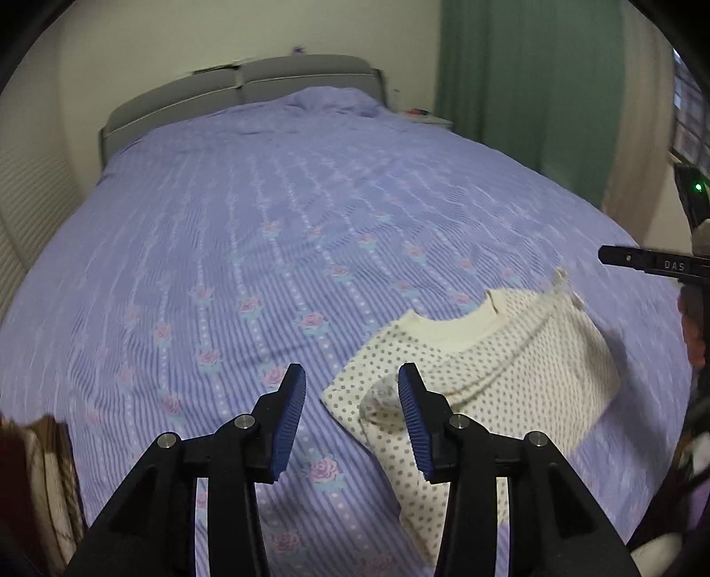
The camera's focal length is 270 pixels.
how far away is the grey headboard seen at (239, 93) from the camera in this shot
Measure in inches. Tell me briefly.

44.7 inches from the camera.

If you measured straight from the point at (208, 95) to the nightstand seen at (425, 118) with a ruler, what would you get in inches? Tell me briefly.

Around 63.3 inches, point to point.

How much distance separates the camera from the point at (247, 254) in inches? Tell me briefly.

Roughly 12.5 inches.

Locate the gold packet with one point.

The camera can't see the gold packet from here.

